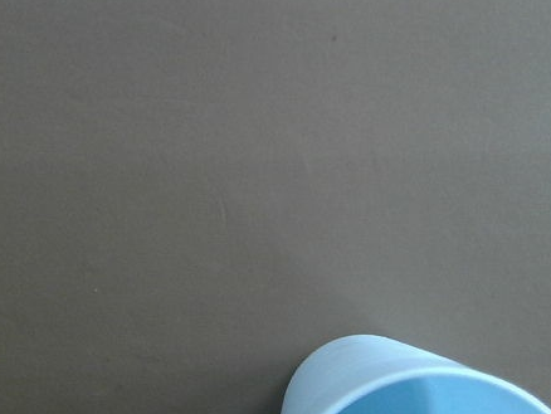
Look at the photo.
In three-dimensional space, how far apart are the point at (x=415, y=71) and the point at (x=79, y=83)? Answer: 0.124 metres
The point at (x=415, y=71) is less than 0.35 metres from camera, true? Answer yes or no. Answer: yes
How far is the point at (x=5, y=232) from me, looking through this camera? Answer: Close to 0.208 metres.
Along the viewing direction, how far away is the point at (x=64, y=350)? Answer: The camera is 0.208 metres from the point at (x=64, y=350).
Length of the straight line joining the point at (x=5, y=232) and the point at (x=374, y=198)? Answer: That's roughly 0.134 metres.
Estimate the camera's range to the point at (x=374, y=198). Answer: Roughly 0.217 metres.
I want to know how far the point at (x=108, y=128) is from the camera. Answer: About 0.211 metres from the camera.
